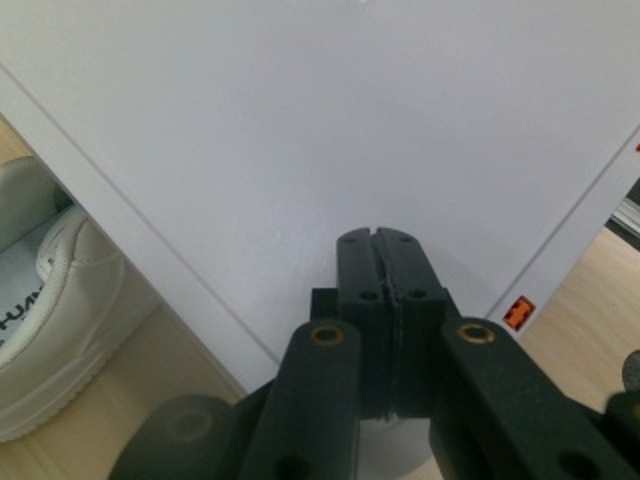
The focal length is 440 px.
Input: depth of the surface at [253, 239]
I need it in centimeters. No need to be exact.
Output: 12 cm
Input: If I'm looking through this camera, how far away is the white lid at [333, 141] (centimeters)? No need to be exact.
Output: 14 cm
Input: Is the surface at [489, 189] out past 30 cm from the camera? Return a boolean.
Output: false
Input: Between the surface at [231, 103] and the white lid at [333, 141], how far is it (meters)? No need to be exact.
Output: 0.03 m
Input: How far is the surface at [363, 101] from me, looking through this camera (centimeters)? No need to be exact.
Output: 15 cm
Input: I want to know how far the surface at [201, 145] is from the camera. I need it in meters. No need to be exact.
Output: 0.14 m
